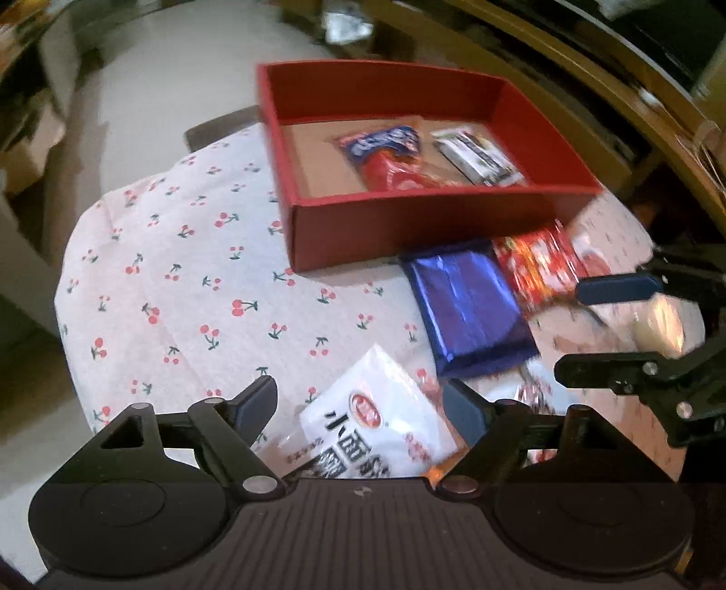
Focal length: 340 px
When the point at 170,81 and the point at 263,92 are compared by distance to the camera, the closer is the point at 263,92.
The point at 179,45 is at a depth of 37.3 inches.
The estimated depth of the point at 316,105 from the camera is 11.5 inches.
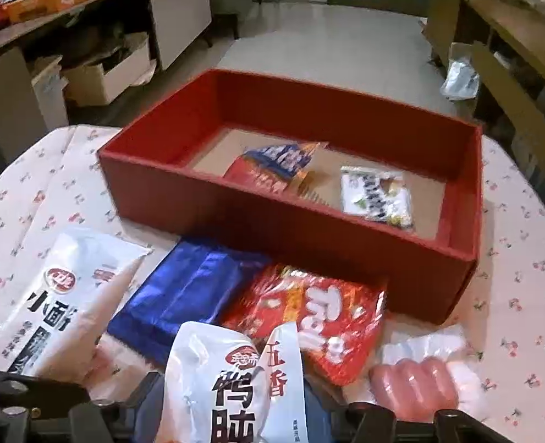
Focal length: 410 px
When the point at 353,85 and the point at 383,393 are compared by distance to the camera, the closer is the point at 383,393.
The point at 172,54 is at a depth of 46.0 inches.
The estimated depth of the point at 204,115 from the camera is 16.9 inches.
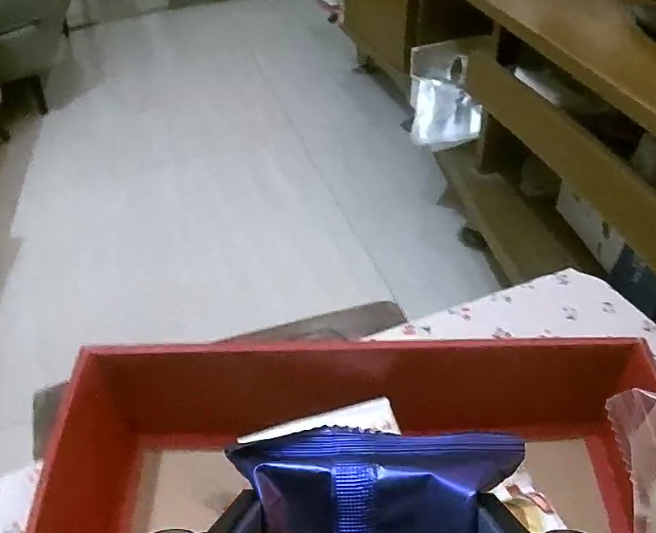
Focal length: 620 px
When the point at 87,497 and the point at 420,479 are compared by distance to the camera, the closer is the point at 420,479.
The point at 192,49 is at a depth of 70.9 inches.
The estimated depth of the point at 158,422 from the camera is 12.3 inches.
